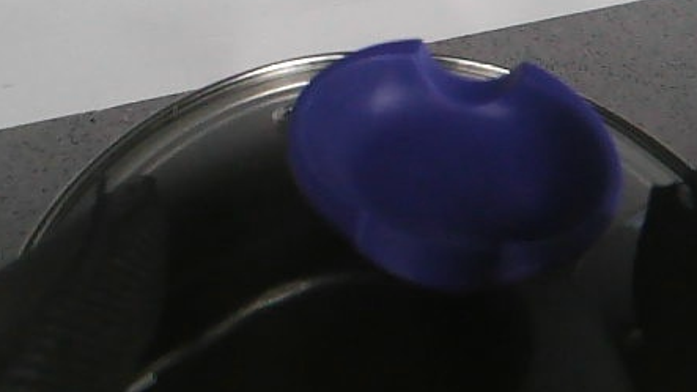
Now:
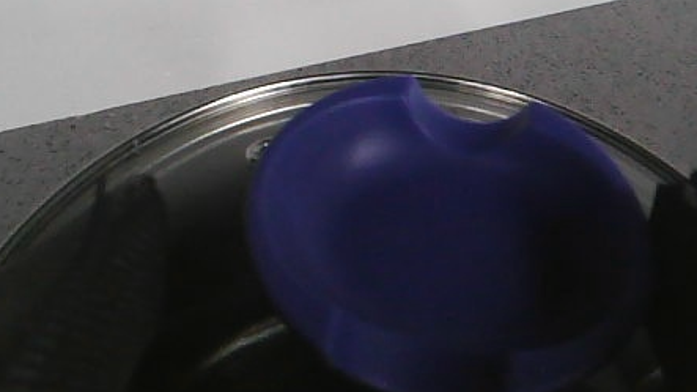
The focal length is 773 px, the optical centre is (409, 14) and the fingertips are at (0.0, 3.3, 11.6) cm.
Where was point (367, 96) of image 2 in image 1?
[383, 55]
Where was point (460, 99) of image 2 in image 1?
[461, 69]
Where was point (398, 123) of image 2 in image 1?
[409, 79]
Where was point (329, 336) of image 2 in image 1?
[358, 230]
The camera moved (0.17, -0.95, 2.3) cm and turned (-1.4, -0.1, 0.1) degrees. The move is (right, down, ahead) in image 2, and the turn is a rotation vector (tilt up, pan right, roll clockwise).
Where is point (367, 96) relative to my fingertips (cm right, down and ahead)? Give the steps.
Match in image 1: (383, 55)
Lens distortion: small
Without the rotation = (383, 55) rotated by (1.4, 0.1, -0.1) degrees = (384, 36)
Disparity in y = 36 - 96 = -60 px
Pixels from centre = 36 - 14 = 22 px
Depth = (focal length × move down - pixels from centre × move ahead) / disparity = (773 × (-0.95) - 22 × 2.3) / (-60) = (-734.35 - 50.6) / (-60) = -784.95 / (-60) = 13.1 cm
Right of the camera = (x - centre x) × depth / focal length = (367 - 409) × 13.1 / 773 = -0.7 cm
Down from the camera = (y - centre y) × depth / focal length = (96 - 14) × 13.1 / 773 = 1.4 cm
From the fingertips = (right, down, depth) - fingertips = (-0.7, 1.4, 13.1) - (0.0, 3.3, 11.6) = (-0.7, -1.9, 1.5) cm
Between the fingers? no
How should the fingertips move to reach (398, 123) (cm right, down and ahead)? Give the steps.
Match in image 1: (409, 79)
Lens distortion: small
Without the rotation = (409, 79) rotated by (1.4, 0.1, -0.1) degrees = (410, 60)
Disparity in y = 60 - 123 = -63 px
Pixels from centre = 60 - 14 = 46 px
Depth = (focal length × move down - pixels from centre × move ahead) / disparity = (773 × (-0.95) - 46 × 2.3) / (-63) = (-734.35 - 105.8) / (-63) = -840.15 / (-63) = 13.3 cm
Right of the camera = (x - centre x) × depth / focal length = (398 - 409) × 13.3 / 773 = -0.2 cm
Down from the camera = (y - centre y) × depth / focal length = (123 - 14) × 13.3 / 773 = 1.9 cm
From the fingertips = (right, down, depth) - fingertips = (-0.2, 1.9, 13.3) - (0.0, 3.3, 11.6) = (-0.2, -1.4, 1.7) cm
Between the fingers? no
